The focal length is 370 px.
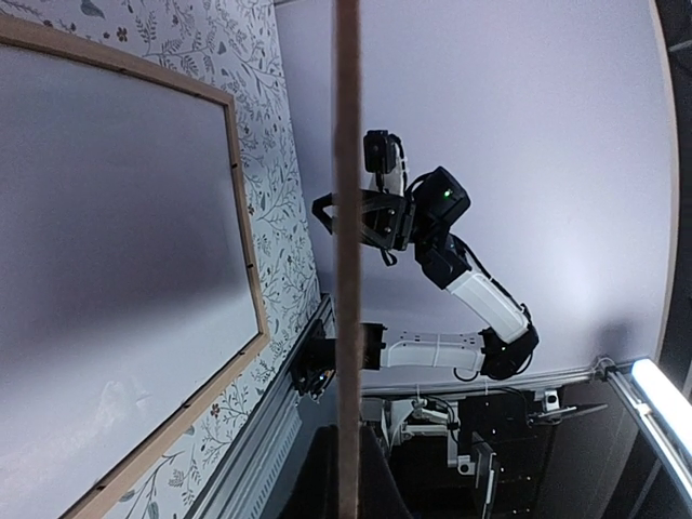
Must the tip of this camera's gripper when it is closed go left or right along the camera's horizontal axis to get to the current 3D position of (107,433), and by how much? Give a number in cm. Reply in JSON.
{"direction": "left", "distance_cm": 17.5}

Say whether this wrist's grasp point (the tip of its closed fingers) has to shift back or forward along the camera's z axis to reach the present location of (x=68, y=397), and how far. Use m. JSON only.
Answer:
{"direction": "forward", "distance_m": 0.095}

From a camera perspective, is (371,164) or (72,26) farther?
(371,164)

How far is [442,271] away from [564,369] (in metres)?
0.599

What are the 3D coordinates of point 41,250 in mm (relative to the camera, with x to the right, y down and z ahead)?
(-201, -3, 190)

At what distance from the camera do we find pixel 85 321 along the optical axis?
0.712ft

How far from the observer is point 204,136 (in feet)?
1.285

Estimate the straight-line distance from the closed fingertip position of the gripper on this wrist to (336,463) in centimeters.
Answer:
1.9

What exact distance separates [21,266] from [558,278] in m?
0.953

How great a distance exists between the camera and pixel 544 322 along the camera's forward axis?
0.816 metres

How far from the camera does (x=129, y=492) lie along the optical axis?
230mm

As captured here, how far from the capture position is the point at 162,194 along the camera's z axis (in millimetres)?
315

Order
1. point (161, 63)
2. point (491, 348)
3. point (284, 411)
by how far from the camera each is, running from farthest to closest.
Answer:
point (491, 348), point (284, 411), point (161, 63)

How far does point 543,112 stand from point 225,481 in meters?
0.893

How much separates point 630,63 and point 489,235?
57.6 cm

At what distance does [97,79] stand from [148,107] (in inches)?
2.56

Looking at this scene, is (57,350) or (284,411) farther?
(284,411)

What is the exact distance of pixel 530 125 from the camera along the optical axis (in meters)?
0.711

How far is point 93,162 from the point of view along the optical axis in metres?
0.236

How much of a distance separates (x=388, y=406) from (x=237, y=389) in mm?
699

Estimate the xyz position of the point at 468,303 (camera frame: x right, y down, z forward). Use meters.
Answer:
(0.203, 0.078, 0.569)

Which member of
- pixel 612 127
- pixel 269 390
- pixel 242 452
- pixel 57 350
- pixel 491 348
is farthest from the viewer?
pixel 612 127

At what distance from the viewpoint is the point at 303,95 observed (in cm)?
75.0

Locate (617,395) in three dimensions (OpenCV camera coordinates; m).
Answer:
(0.687, 0.351, 0.698)

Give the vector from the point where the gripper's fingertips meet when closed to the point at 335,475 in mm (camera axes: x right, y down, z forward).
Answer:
(-2, -3, -22)

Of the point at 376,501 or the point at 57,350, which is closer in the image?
the point at 376,501

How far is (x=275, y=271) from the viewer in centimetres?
60.6
